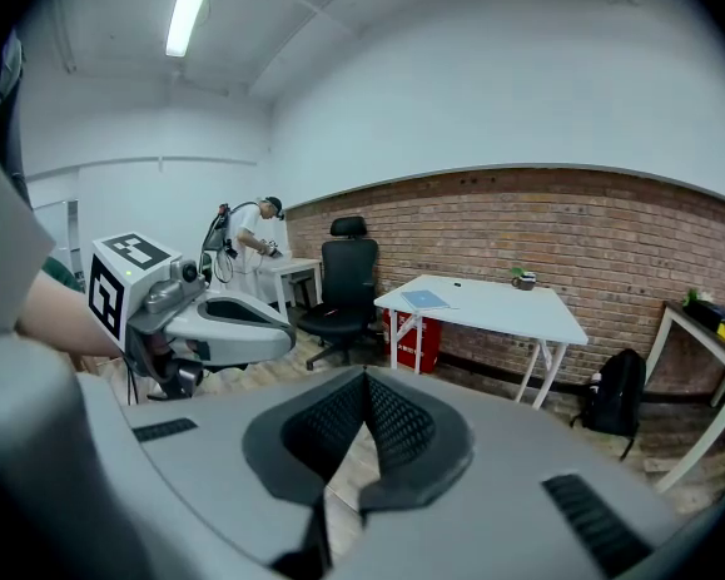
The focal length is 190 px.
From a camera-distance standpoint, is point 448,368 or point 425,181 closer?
point 425,181

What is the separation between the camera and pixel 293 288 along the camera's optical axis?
2748 millimetres

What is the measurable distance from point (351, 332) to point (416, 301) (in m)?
0.606

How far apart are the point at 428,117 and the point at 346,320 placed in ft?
4.924

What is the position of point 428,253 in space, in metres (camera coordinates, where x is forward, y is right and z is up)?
(1.327, 0.488, 0.264)

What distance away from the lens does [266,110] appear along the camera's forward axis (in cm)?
192.8

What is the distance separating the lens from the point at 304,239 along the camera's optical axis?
2302mm

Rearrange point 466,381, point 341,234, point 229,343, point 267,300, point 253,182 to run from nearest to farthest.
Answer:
1. point 229,343
2. point 466,381
3. point 341,234
4. point 253,182
5. point 267,300

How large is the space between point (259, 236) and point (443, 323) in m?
2.434

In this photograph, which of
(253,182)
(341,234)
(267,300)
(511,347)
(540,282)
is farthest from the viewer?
(267,300)

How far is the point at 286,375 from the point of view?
1407 millimetres

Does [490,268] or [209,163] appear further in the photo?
[209,163]

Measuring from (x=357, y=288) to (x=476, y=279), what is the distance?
2.969 ft

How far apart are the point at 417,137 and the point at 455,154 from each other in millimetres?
298

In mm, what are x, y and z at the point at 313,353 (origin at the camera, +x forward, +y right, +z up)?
(1690, -448, -590)

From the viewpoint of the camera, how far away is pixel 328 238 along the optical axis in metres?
1.996

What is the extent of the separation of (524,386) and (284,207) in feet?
9.439

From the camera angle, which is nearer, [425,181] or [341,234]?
[425,181]

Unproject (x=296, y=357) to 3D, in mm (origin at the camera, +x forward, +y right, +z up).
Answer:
(1637, -598, -615)

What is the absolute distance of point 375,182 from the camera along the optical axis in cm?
130.5

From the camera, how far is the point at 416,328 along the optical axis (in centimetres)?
131.5

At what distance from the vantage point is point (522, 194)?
2.712 feet

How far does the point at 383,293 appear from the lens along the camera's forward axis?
169.7 centimetres
